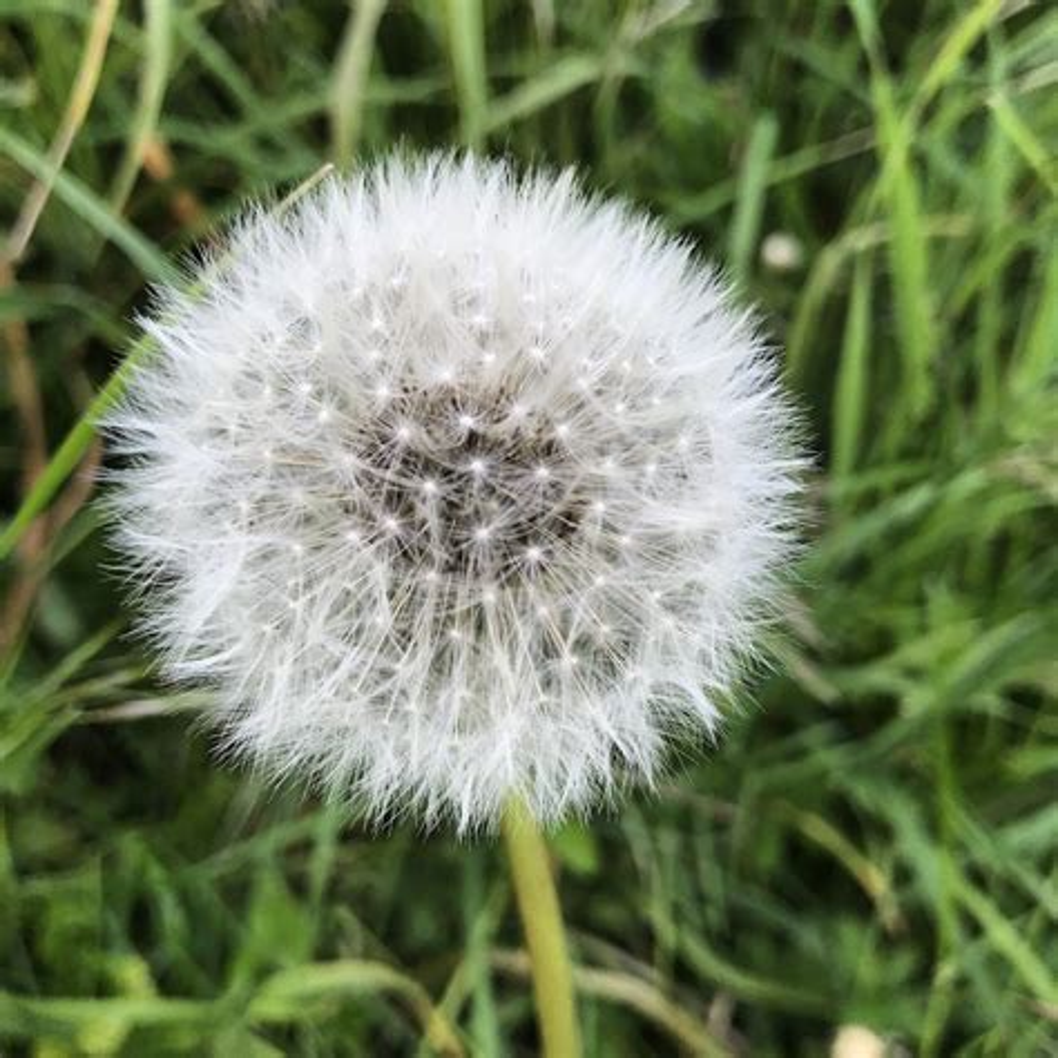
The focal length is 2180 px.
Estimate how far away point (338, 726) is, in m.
0.148
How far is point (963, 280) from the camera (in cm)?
18.8
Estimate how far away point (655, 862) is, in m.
0.185
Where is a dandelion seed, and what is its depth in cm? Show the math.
Pixel: (489, 521)
Edge pixels: (121, 407), (777, 581)
Apparent span = √((777 − 121)² + (581 − 407)²) = 679 px
Actual span ≈ 4.6 cm
Depth = focal length × actual span / apparent span = 2180 × 4.6 / 679 = 14.8 cm
